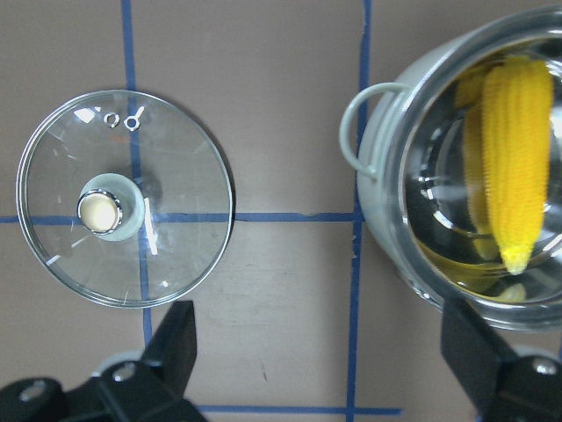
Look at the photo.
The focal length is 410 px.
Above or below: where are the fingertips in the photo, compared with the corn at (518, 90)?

below

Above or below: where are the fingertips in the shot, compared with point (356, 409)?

above

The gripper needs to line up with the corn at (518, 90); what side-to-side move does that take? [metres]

0.167 m right

